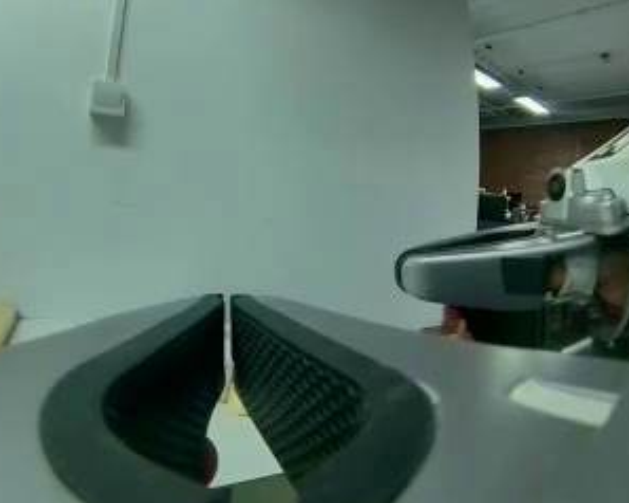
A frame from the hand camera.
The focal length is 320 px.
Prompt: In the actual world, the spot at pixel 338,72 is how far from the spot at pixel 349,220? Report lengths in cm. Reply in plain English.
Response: I get 55.5cm.

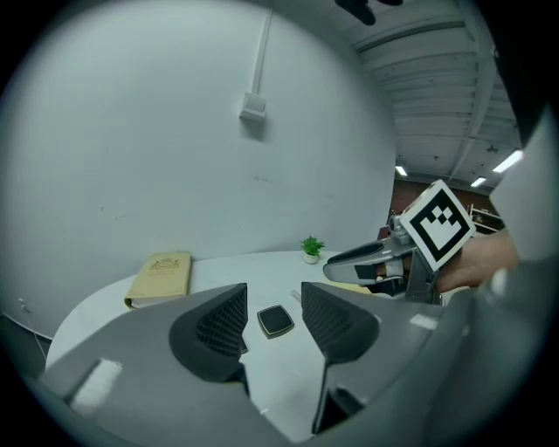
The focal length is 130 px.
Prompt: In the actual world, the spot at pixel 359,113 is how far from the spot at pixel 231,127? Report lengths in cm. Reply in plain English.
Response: I get 99.2cm.

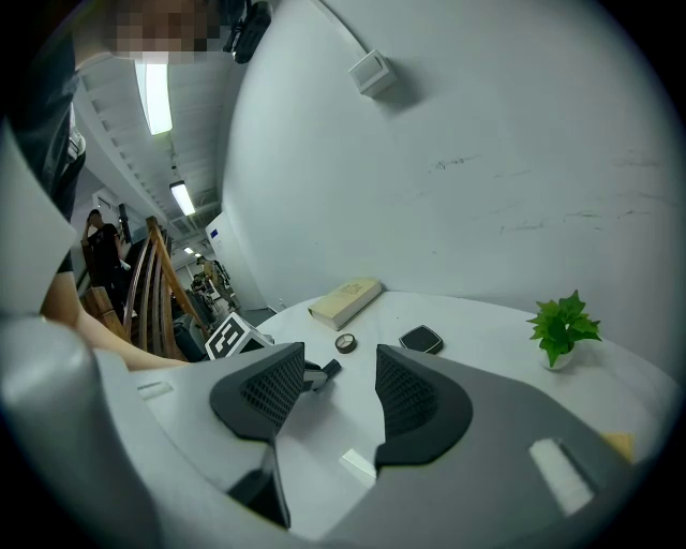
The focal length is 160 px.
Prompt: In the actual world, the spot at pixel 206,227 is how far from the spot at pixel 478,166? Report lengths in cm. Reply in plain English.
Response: I get 430.9cm.

